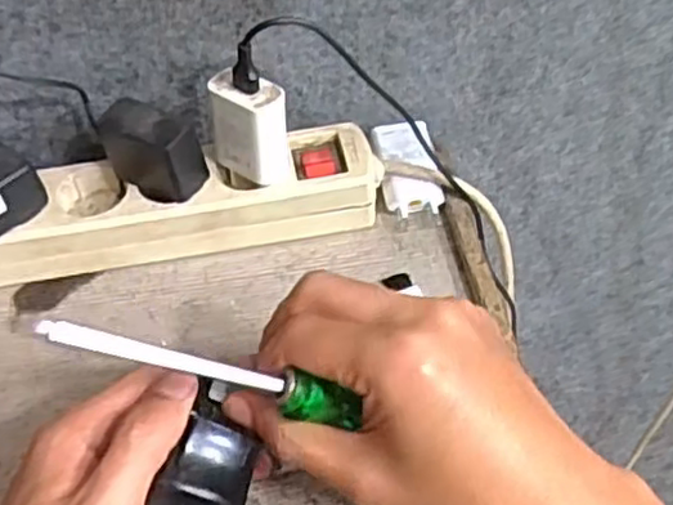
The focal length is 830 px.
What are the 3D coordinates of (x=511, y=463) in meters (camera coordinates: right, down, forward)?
(0.063, 0.076, 0.295)

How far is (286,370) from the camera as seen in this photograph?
0.31 metres

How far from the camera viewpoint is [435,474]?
296mm

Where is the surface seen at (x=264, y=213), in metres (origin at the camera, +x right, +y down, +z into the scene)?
(-0.040, -0.022, 0.466)

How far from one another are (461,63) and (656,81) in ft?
0.45

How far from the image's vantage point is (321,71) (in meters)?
0.49

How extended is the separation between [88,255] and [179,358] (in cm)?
18.9

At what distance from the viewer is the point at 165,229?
0.46m

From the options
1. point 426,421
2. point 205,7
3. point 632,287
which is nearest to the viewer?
point 426,421

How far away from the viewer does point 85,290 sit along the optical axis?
47.1 cm

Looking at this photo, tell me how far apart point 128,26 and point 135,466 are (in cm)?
24.9

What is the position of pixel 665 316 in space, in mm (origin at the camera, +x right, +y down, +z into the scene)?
(298, 58, 735)

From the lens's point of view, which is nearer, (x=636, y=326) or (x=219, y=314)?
(x=219, y=314)

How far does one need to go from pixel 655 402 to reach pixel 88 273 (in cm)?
60.6

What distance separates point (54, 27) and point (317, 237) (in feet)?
0.59

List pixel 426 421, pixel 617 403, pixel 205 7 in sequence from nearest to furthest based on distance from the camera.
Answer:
pixel 426 421, pixel 205 7, pixel 617 403

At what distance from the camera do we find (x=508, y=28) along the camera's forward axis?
49.0 cm

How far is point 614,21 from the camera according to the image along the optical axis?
49.5 cm

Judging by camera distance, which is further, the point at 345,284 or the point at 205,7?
the point at 205,7

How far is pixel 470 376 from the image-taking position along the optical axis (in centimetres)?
29.5

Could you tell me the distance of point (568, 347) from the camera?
29.26 inches

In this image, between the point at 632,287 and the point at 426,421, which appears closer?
the point at 426,421

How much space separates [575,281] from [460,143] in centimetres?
19.8
